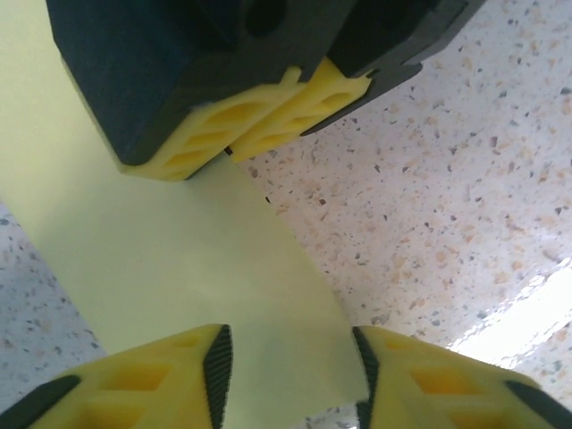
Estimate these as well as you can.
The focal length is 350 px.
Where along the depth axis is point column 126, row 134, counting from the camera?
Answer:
~61mm
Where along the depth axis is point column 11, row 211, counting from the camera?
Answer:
~149mm
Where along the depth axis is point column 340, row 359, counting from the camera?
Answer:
~114mm
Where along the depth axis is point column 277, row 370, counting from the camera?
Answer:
~119mm
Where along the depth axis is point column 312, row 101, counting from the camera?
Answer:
~76mm
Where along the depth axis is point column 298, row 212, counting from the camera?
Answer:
~124mm
